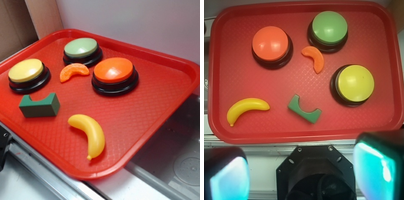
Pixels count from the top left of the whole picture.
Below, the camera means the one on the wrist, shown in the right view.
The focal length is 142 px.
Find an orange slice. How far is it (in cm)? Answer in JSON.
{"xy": [314, 58], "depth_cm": 28.6}
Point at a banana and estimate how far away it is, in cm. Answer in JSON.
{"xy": [246, 108], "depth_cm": 26.8}
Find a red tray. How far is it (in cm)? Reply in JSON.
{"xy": [301, 132], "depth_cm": 28.5}
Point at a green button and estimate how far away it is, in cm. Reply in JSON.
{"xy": [330, 28], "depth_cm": 26.4}
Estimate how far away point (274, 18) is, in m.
0.305
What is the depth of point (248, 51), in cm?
29.8
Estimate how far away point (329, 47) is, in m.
0.280
